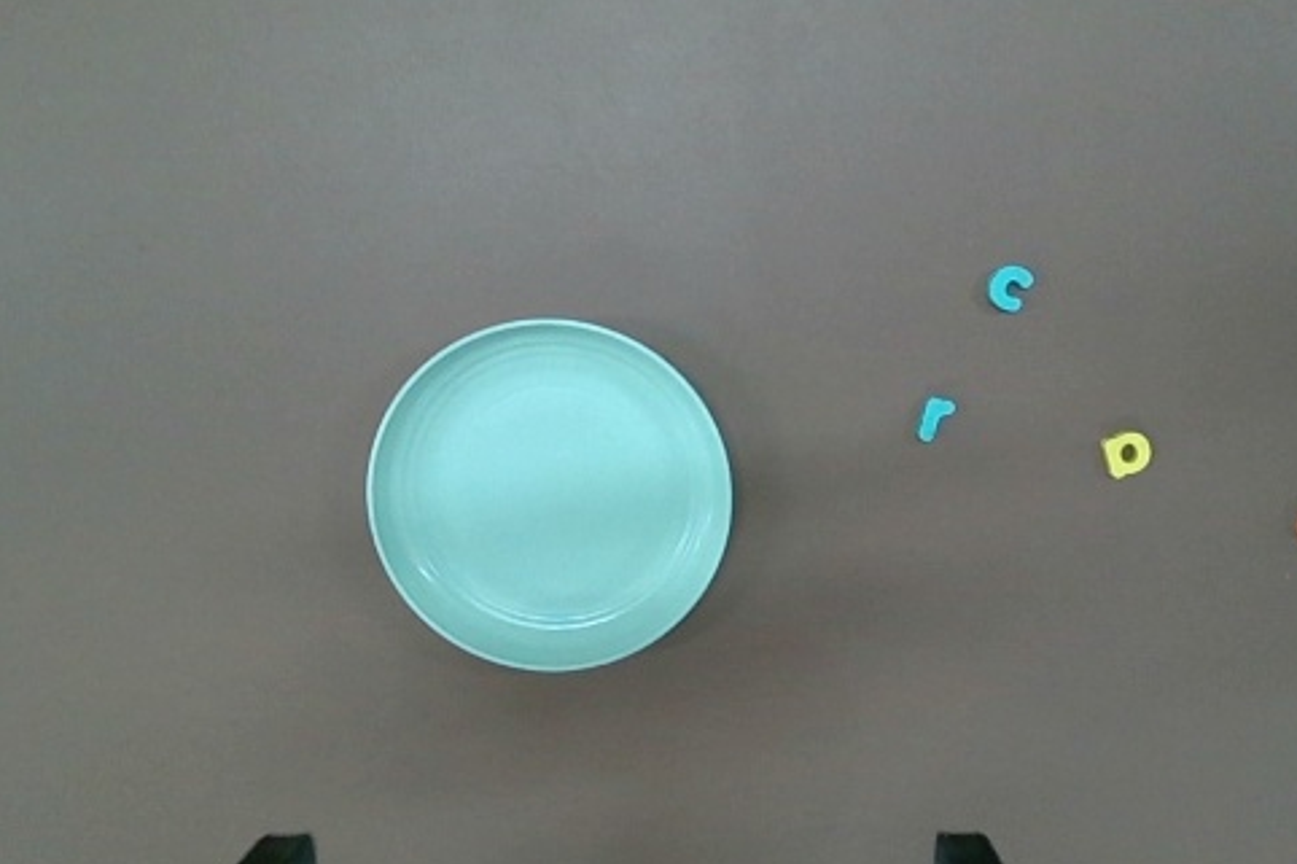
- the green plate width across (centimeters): 19.9
